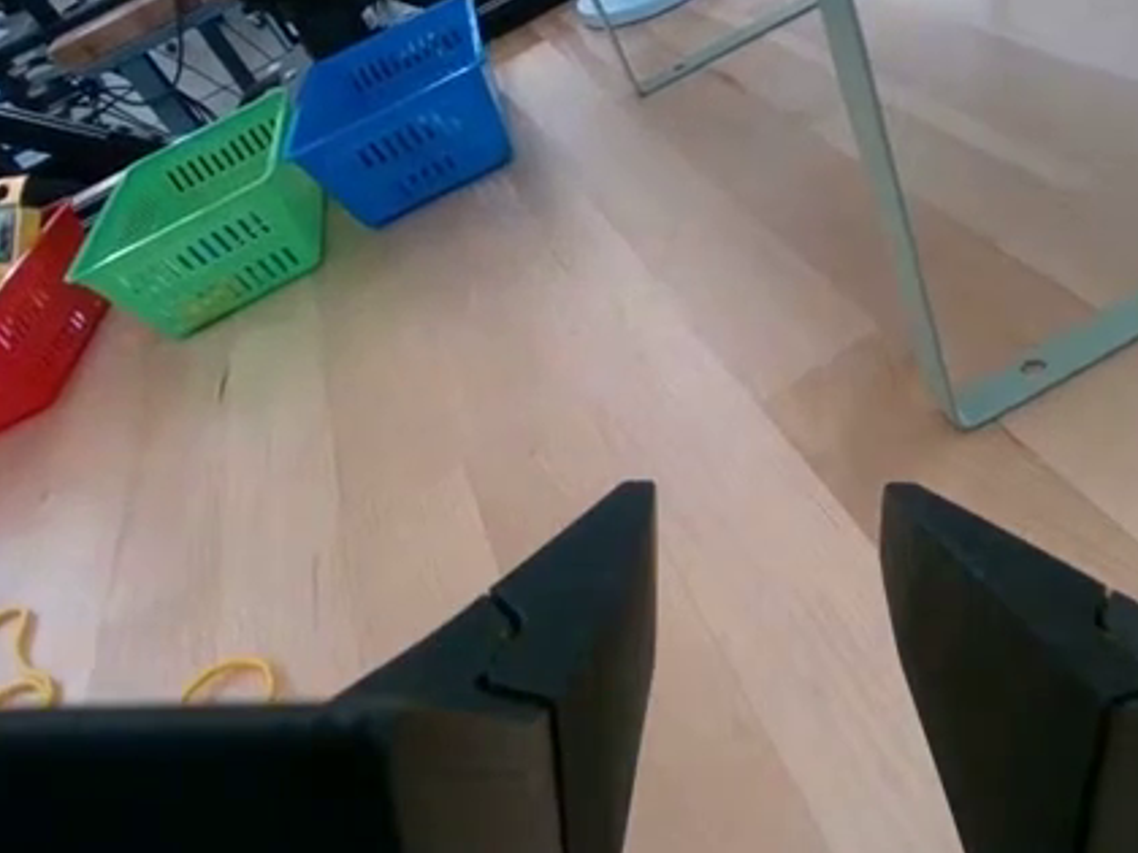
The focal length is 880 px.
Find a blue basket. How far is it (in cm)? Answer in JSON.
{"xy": [396, 136], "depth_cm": 44.6}
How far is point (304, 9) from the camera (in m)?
0.59
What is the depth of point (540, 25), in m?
0.63
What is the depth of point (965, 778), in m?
0.08
